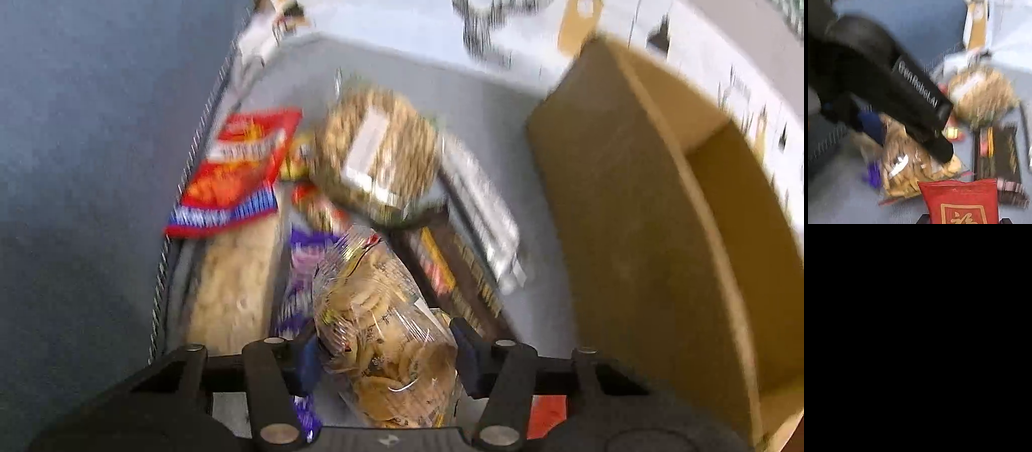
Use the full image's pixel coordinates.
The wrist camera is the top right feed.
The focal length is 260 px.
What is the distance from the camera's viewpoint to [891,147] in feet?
0.729

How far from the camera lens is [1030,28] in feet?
1.788

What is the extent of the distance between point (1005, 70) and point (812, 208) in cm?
38.9

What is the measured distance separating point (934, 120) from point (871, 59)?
0.055 metres

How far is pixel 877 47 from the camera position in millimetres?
129

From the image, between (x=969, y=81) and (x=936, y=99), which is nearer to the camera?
(x=936, y=99)

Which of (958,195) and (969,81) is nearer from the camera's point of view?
(958,195)

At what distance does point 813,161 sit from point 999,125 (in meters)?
0.221

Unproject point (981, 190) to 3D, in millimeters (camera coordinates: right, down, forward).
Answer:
(34, 43, 141)

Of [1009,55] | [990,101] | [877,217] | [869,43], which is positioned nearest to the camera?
[869,43]

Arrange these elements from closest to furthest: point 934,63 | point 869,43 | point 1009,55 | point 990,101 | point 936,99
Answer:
point 869,43, point 936,99, point 990,101, point 934,63, point 1009,55

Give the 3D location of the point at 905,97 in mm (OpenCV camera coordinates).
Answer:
(-8, -8, 144)

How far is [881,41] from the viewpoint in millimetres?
130

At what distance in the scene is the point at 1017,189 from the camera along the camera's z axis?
0.734ft

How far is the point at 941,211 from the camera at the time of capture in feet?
0.433

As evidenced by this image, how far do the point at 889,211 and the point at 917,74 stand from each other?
0.147m

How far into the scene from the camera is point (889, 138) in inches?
9.09

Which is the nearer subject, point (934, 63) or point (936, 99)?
point (936, 99)

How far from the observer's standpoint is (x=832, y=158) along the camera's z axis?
30.4 centimetres

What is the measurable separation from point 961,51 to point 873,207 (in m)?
0.388

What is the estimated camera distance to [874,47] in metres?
0.128

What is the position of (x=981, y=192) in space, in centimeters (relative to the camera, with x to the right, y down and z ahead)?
(3.3, 4.4, 13.9)

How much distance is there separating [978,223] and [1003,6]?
0.571 meters
